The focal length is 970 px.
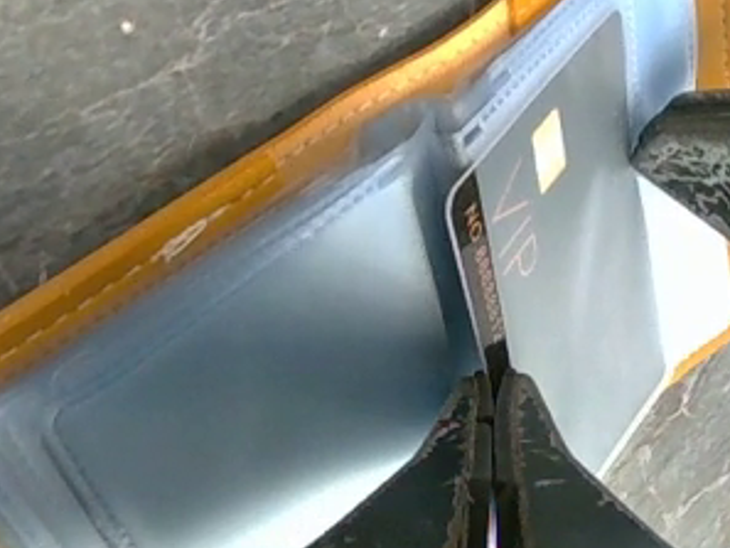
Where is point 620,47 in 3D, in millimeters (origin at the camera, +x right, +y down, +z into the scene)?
(42, -37, 154)

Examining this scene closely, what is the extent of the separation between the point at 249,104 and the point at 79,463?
0.152 ft

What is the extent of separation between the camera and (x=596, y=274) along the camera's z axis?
166 mm

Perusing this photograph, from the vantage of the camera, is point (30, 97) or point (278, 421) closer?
point (30, 97)

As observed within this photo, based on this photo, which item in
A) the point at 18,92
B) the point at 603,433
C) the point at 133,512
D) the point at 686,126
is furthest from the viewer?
the point at 603,433

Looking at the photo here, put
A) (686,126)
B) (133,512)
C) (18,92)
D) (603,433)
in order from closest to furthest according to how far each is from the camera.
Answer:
1. (18,92)
2. (133,512)
3. (686,126)
4. (603,433)

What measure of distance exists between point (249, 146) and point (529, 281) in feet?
0.171

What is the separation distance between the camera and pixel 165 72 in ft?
0.361

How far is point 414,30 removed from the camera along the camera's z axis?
0.131 meters

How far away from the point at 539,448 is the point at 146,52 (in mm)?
62

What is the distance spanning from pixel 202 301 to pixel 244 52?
3.0cm

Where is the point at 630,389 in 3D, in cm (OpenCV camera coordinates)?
(5.3, 2.3, 18.8)

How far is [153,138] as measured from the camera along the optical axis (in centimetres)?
11.2

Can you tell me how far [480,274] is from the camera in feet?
0.458

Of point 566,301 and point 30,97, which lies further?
point 566,301

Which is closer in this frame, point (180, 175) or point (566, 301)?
point (180, 175)

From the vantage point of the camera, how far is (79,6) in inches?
3.99

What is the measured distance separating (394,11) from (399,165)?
20 millimetres

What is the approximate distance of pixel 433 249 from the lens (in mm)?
138

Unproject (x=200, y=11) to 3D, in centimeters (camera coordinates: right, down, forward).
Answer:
(-1.8, -2.9, 11.0)

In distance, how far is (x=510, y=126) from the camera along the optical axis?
0.137 metres

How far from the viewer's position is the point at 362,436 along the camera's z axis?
14.3cm
